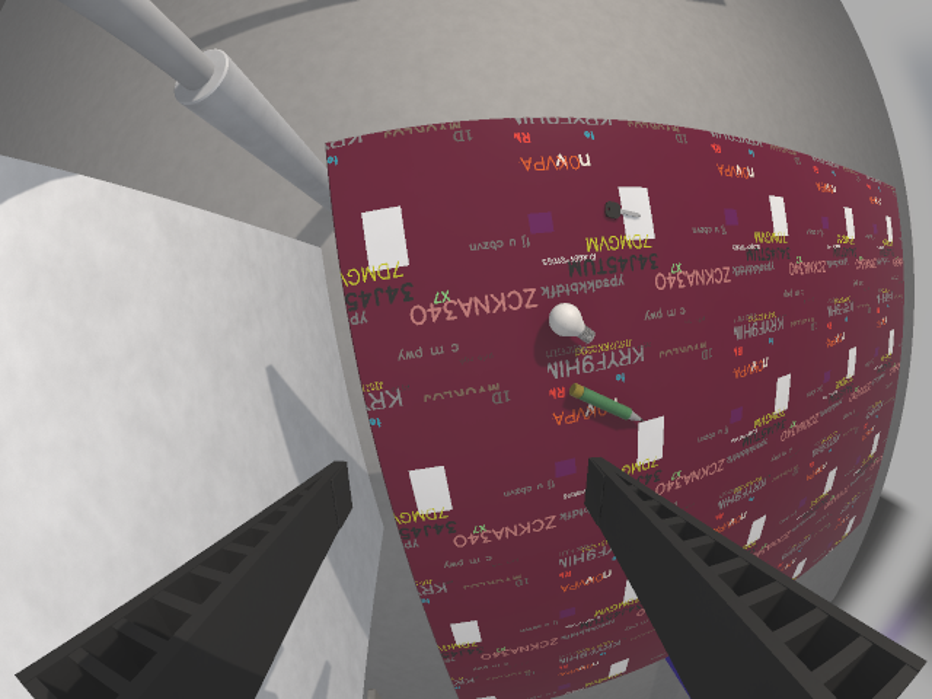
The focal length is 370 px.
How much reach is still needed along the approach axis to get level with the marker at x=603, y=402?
approx. 31.6 centimetres
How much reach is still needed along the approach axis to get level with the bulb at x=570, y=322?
approx. 28.2 centimetres
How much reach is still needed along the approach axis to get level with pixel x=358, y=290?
approx. 29.3 centimetres
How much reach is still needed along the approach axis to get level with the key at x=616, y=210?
approx. 31.4 centimetres
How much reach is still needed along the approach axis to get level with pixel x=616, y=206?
approx. 31.3 centimetres
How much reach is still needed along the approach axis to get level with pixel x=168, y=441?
approx. 22.5 centimetres
